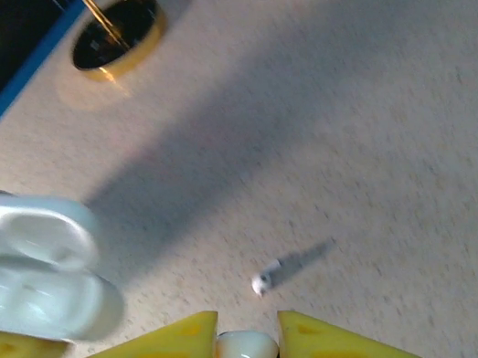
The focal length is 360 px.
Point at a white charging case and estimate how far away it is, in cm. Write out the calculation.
Location: (25, 252)
Edge pixels: (36, 196), (36, 336)
Size in the image = 336 - 196 = 140 px
True size ≈ 4.0 cm
Distance from the camera = focal length · true size / size in the image = 360 · 4.0 / 140 = 10.3 cm
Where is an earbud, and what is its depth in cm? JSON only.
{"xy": [248, 353], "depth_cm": 8.7}
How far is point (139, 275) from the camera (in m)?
0.350
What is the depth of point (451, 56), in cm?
33.1
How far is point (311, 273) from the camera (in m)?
0.292
